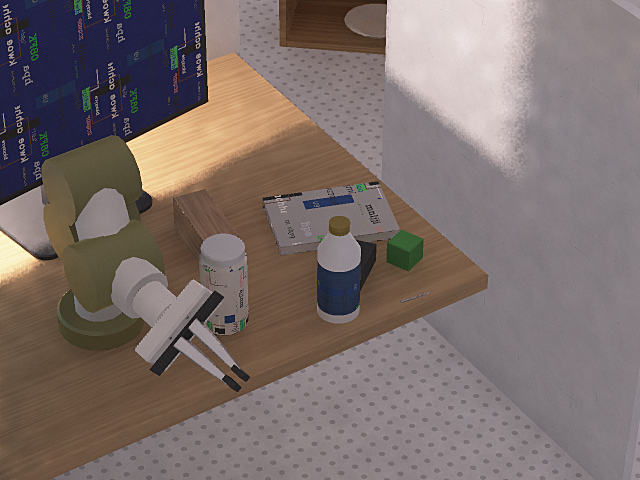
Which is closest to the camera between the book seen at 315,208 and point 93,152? Point 93,152.
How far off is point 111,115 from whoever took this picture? 2.80 m.
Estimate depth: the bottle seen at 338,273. 2.57 m.
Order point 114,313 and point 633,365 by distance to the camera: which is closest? Point 114,313.
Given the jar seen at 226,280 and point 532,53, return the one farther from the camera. Point 532,53.
